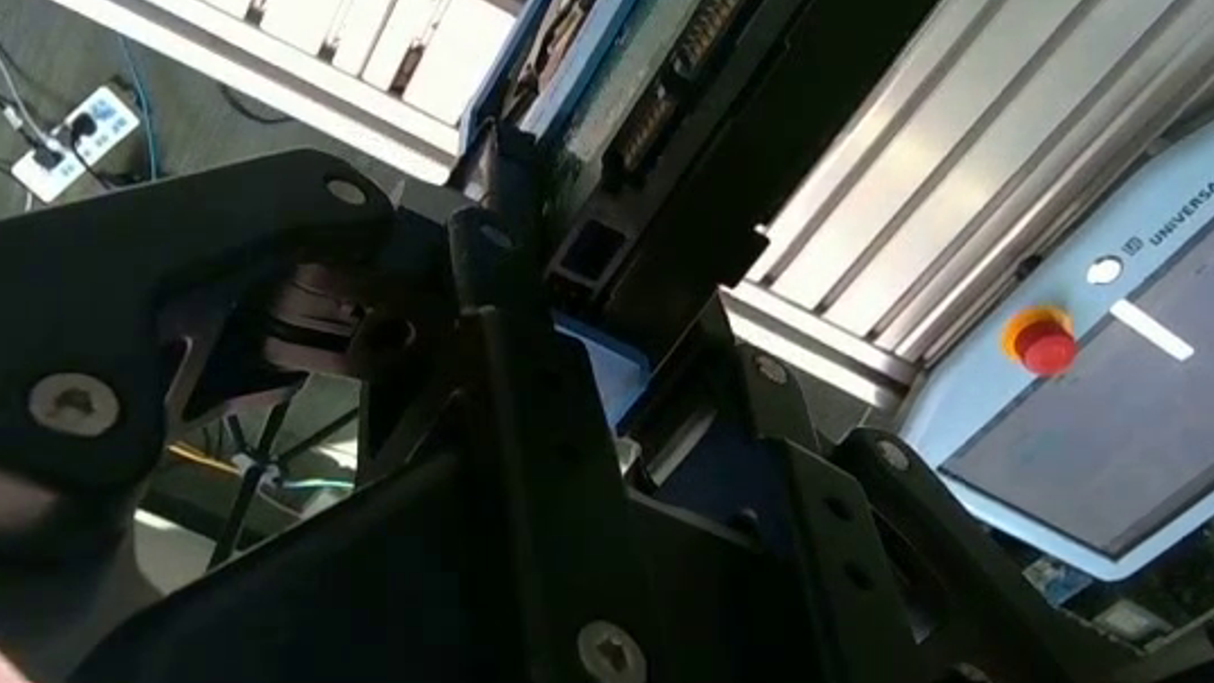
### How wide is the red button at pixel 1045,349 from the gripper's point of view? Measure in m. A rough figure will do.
0.03

